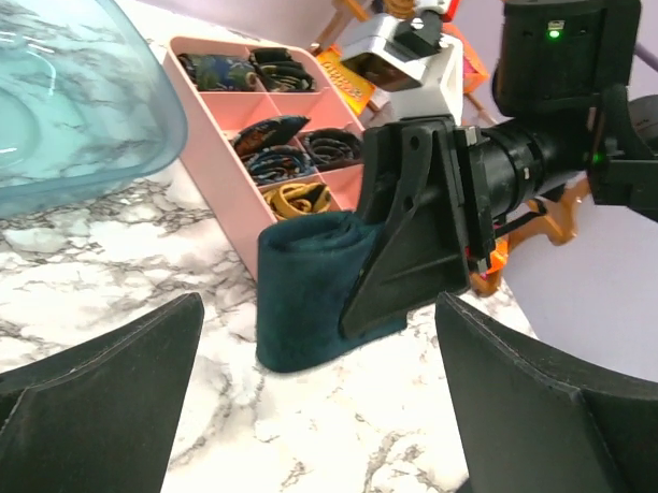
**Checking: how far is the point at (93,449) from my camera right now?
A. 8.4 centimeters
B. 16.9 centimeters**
A

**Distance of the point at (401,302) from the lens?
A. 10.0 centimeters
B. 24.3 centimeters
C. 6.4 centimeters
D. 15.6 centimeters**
B

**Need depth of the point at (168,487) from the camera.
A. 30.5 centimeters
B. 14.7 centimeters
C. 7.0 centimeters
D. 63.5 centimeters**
A

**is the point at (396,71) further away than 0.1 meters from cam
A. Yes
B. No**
A

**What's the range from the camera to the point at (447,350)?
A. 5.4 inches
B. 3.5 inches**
A

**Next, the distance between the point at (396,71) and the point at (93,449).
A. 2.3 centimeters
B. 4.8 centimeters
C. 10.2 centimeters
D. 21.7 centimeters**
D

